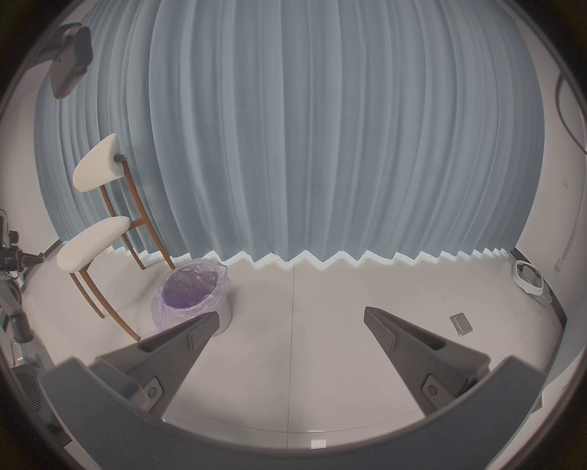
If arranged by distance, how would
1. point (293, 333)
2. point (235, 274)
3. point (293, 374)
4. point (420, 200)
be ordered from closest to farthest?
1. point (293, 374)
2. point (293, 333)
3. point (420, 200)
4. point (235, 274)

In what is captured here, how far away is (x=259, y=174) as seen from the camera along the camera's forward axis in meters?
0.666

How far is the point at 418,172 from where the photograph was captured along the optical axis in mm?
561

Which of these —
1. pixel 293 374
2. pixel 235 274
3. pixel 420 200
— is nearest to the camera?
pixel 293 374

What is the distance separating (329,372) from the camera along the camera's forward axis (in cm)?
41.8

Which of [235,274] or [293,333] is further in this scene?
[235,274]

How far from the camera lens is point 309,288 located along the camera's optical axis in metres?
0.747

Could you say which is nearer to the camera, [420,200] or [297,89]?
[297,89]

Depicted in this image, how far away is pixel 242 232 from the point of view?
824mm

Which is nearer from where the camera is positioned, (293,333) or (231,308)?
(293,333)

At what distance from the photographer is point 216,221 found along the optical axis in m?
0.750

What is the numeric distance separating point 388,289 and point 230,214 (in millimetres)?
893

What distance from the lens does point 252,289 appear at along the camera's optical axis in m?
0.750

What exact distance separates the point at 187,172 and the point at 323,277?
87.8 cm

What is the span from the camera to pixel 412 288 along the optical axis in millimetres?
673

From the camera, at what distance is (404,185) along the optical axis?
603 mm

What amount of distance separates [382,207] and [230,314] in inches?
32.79

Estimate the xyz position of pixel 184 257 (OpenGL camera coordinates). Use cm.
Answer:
(-72.0, -14.7, -92.9)

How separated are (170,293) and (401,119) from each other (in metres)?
1.064

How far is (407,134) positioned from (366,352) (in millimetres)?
850

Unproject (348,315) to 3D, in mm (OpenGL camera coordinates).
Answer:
(237, -336, -600)

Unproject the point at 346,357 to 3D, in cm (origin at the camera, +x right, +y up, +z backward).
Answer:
(18.9, -42.8, -45.4)

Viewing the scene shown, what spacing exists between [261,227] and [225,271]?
33.5cm
